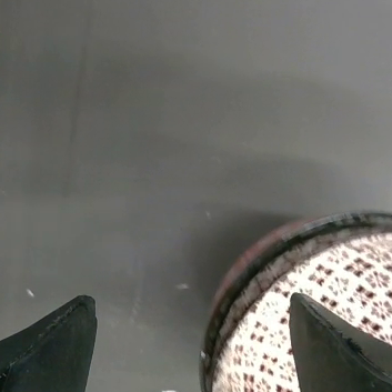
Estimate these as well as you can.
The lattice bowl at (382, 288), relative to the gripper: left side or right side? right
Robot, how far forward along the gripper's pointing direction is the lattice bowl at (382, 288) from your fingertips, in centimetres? 3.1
